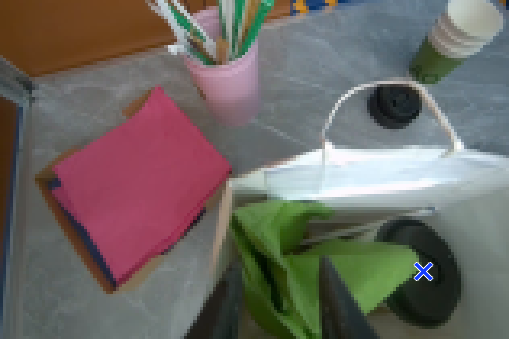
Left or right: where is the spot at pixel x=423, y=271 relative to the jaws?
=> right
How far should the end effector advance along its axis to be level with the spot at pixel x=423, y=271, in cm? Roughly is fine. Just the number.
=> 7
